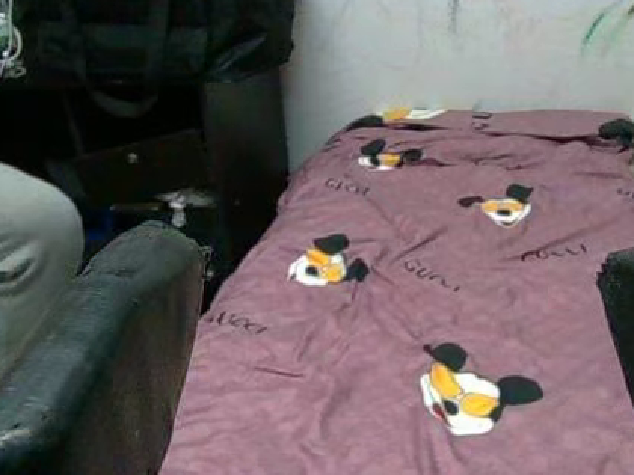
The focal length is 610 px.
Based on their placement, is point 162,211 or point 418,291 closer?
point 418,291

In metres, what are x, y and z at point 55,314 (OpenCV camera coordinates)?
(-0.029, 0.009, 0.071)

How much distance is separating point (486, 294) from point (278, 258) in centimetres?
31.3

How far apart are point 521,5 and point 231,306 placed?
84.7 centimetres

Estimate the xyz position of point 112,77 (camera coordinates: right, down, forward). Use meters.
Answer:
(-0.351, -0.275, 1.079)

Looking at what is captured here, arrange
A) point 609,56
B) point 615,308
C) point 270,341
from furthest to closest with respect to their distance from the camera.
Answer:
1. point 609,56
2. point 270,341
3. point 615,308

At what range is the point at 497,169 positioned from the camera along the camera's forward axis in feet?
3.690

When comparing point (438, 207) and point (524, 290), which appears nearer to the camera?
point (524, 290)

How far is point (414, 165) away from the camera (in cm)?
117.8

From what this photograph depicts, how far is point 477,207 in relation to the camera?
1.009m

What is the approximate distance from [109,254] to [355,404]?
1.921 feet

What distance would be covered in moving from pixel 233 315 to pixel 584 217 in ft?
1.828

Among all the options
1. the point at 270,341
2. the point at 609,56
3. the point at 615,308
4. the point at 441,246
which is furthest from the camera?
the point at 609,56

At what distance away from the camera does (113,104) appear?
43.67 inches

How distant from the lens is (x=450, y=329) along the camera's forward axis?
74.1 cm

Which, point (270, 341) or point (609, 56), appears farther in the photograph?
point (609, 56)

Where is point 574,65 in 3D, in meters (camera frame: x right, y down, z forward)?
(0.522, -0.350, 1.222)

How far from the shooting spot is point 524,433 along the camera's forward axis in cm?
58.4

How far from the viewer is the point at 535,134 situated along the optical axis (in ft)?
3.908

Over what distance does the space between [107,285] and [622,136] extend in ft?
4.054

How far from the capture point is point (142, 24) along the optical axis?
1.036 m

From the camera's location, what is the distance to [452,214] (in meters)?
0.997

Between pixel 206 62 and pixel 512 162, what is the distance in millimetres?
580
